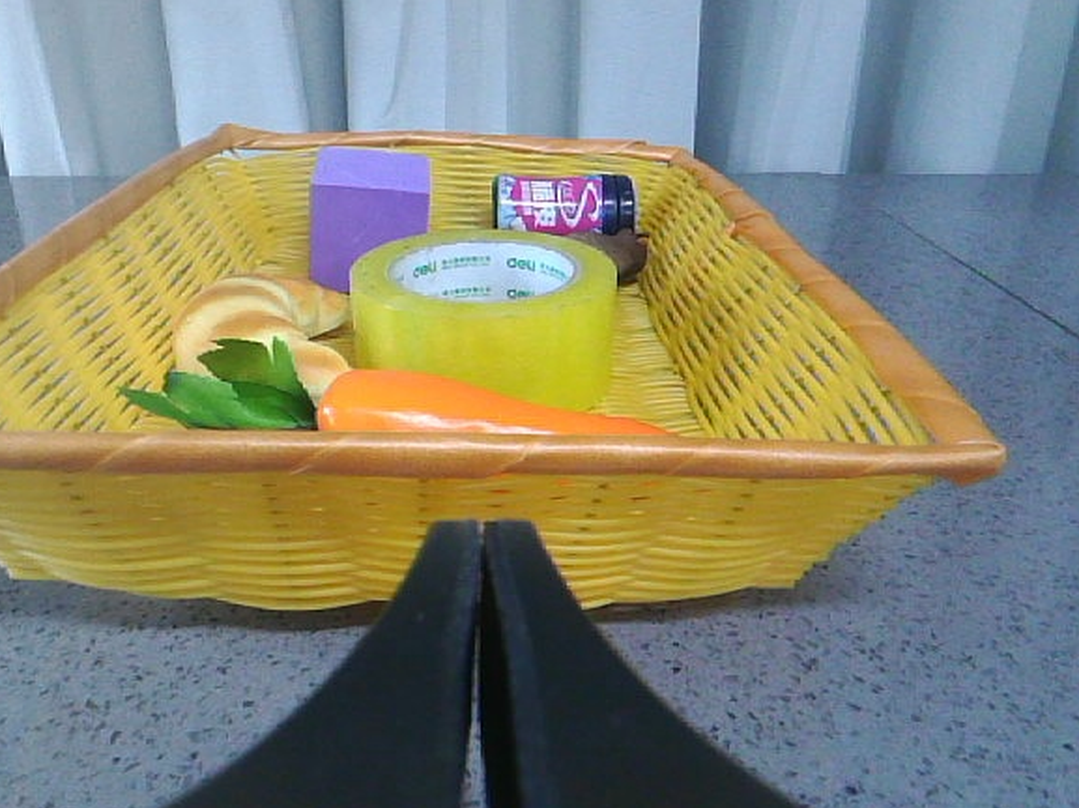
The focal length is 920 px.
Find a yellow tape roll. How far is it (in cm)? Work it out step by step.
Location: (505, 311)
Opposite edges: (353, 302), (611, 326)
Size in the image = √((611 − 353)² + (326 − 302)²) = 259 px
Real size ≈ 10.1 cm
Distance from the camera = focal length × real size ÷ size in the image = 920 × 10.1 ÷ 259 = 35.9 cm
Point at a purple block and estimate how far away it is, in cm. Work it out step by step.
Location: (371, 193)
Opposite edges: (311, 216), (427, 223)
Size in the image = √((427 − 311)² + (223 − 216)²) = 116 px
Real size ≈ 5.8 cm
Distance from the camera = focal length × real size ÷ size in the image = 920 × 5.8 ÷ 116 = 46.0 cm
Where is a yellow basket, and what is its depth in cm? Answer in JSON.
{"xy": [808, 414], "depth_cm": 29.6}
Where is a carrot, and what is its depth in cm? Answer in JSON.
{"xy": [363, 399], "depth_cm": 29.9}
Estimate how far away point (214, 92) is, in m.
0.720
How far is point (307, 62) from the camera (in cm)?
71.5
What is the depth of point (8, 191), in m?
0.678
